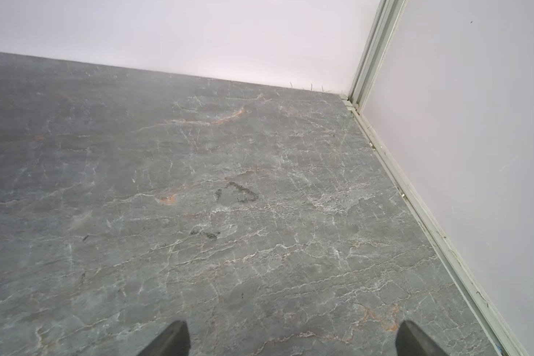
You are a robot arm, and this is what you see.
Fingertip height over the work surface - 12 cm
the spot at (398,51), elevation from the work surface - 12 cm
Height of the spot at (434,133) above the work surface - 7 cm
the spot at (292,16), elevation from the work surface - 12 cm
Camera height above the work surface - 22 cm
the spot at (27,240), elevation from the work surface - 0 cm
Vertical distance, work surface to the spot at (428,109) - 9 cm
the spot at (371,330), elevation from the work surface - 0 cm
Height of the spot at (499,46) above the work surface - 18 cm
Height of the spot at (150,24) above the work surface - 7 cm
